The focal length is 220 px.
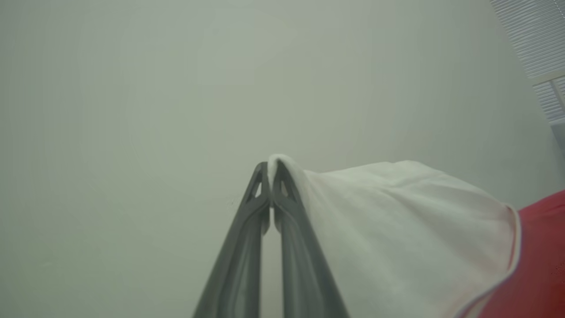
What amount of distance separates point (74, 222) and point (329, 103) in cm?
53.0

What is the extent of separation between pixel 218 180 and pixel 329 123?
261 mm

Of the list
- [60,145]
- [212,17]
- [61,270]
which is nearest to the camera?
[61,270]

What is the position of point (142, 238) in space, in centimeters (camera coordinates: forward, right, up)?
(36.7, -24.2, -15.3)

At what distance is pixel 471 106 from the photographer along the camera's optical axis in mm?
541

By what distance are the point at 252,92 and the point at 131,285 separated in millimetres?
401

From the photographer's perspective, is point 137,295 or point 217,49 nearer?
point 137,295

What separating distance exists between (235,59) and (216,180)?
0.813 ft

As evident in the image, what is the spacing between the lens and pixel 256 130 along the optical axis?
1.393 ft

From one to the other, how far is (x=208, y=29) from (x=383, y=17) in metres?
0.42

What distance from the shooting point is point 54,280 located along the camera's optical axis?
0.33 metres

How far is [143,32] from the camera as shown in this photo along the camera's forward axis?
0.45 meters

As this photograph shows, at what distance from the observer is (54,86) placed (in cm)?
41.4

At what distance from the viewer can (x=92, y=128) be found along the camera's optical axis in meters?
0.40

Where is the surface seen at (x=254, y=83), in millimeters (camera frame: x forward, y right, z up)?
(436, -55, 134)

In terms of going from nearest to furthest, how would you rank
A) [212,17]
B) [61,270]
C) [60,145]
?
[61,270] < [60,145] < [212,17]

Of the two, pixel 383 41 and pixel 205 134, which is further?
pixel 383 41

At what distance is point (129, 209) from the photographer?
1.208ft

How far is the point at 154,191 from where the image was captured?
14.72 inches

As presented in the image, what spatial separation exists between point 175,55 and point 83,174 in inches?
11.21

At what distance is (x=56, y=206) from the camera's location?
369 millimetres

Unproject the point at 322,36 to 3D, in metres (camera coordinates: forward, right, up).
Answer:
(0.502, 0.094, 0.264)
